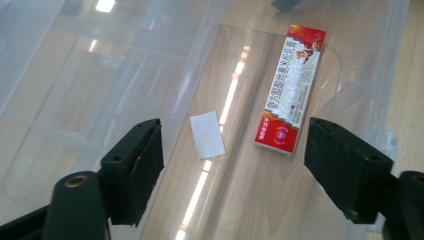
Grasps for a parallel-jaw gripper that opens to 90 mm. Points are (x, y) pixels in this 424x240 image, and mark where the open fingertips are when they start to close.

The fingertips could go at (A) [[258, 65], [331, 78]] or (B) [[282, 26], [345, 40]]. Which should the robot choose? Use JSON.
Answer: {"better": "A", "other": "slips"}

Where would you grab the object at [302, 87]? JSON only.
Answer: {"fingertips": [[262, 84], [316, 98]]}

